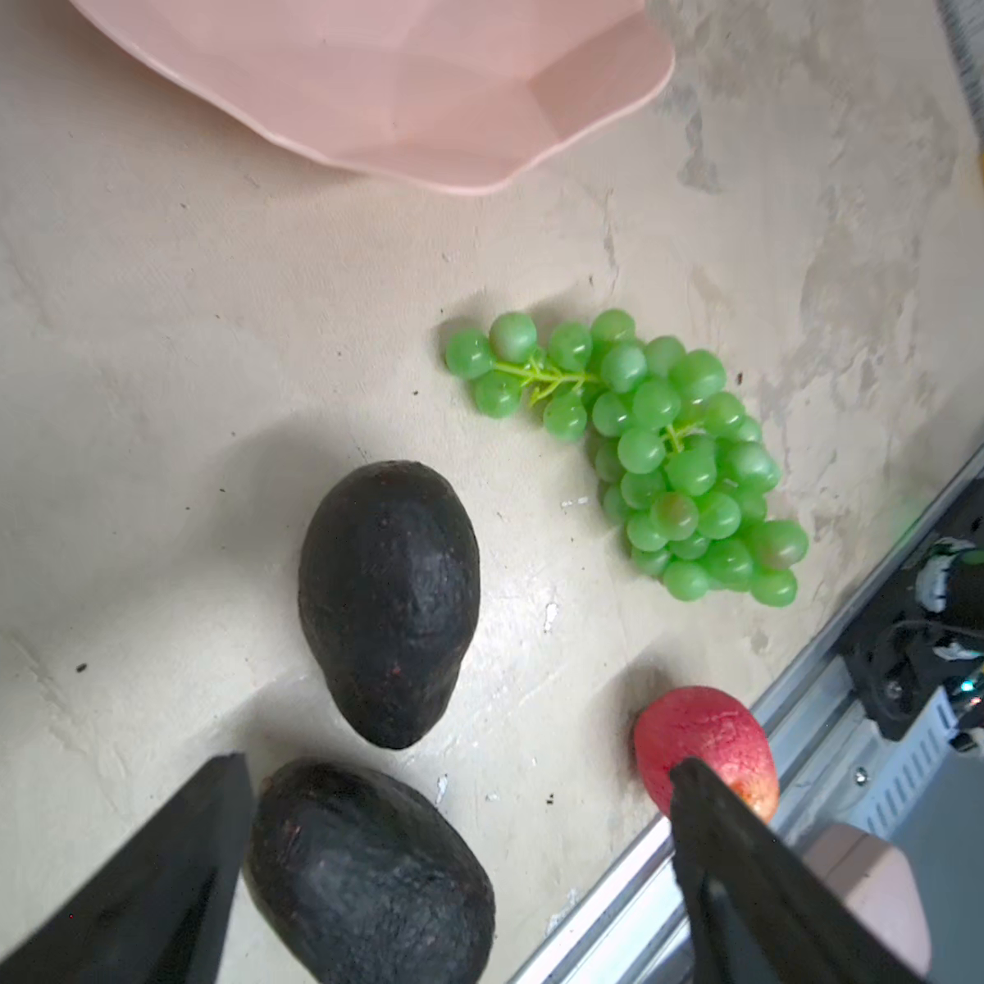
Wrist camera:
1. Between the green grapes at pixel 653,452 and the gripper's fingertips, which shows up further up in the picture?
The green grapes at pixel 653,452
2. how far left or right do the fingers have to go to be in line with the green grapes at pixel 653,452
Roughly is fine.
Right: 0.07 m
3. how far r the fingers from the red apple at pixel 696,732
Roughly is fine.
~0.16 m
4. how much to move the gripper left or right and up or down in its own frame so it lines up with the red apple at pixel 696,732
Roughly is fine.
Right: 0.09 m, then down: 0.10 m
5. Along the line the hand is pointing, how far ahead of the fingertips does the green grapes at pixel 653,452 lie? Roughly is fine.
~0.13 m
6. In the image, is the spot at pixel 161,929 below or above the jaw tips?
Below
